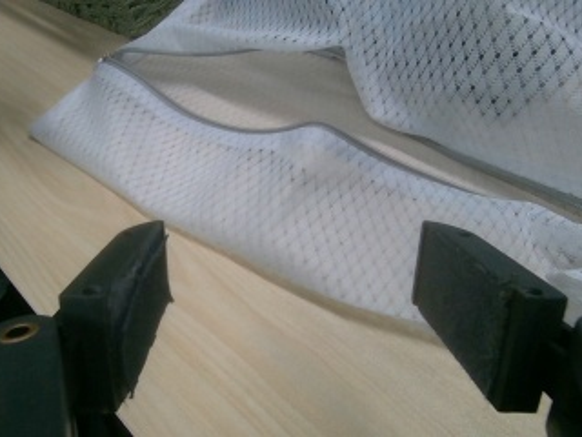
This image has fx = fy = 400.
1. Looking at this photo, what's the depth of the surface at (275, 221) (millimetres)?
204 millimeters
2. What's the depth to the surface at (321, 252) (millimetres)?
194 millimeters
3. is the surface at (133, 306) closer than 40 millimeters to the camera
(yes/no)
No
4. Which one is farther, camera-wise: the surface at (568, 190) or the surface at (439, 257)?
The surface at (568, 190)
